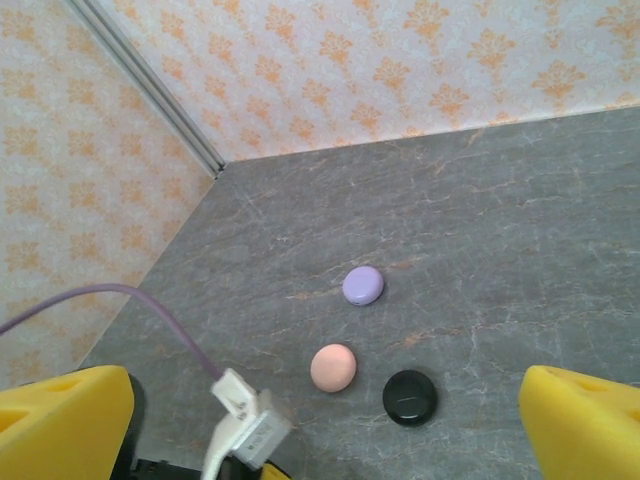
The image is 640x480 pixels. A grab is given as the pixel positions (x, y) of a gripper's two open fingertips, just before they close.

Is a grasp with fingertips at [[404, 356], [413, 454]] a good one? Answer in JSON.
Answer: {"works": true}

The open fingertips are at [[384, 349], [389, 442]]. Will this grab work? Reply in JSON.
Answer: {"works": false, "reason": "slips"}

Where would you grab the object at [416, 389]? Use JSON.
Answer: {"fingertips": [[383, 426], [440, 374]]}

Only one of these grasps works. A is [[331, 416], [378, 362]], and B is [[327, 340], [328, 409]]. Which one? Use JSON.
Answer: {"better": "B", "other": "slips"}

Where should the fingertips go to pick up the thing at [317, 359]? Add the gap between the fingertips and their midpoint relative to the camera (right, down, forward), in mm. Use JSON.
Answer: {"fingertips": [[313, 397], [358, 346]], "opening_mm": 70, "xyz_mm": [13, 141, 410]}

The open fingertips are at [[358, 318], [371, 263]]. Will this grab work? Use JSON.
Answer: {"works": true}

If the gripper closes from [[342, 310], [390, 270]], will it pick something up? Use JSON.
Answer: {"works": true}

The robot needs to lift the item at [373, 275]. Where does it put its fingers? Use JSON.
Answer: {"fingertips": [[341, 306], [389, 273]]}

